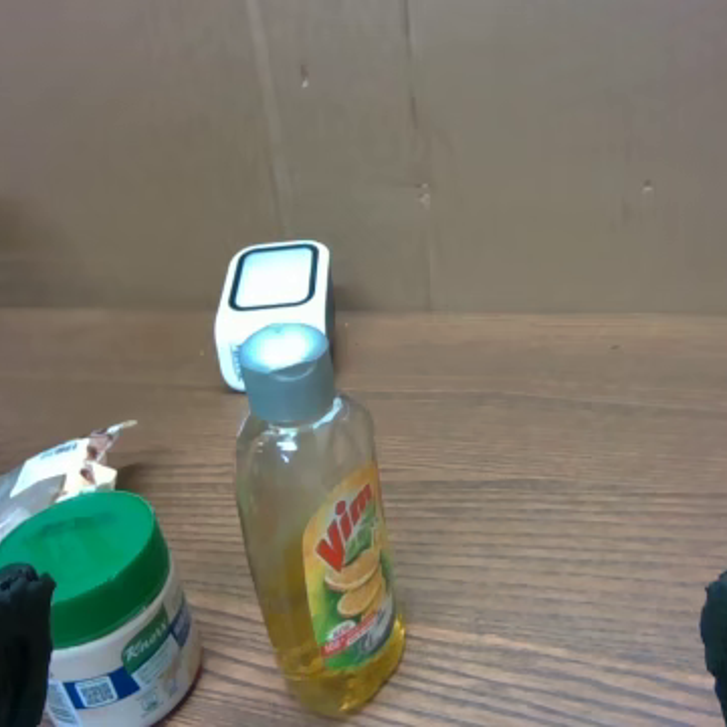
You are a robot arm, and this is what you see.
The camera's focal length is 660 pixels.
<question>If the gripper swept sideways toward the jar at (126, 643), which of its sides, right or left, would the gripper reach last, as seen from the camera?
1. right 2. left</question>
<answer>2.</answer>
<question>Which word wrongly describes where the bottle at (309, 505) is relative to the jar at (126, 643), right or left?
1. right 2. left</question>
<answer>2.</answer>
